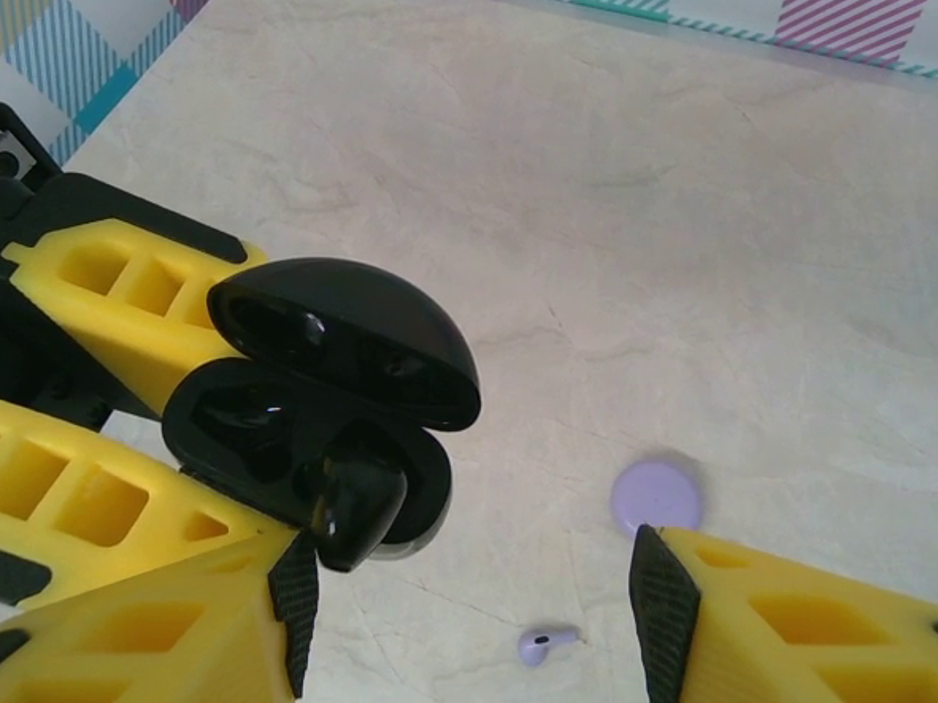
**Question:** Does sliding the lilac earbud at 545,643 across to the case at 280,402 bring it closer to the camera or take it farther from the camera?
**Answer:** closer

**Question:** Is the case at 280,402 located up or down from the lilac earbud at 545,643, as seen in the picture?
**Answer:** up

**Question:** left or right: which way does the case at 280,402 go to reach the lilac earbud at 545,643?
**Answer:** right

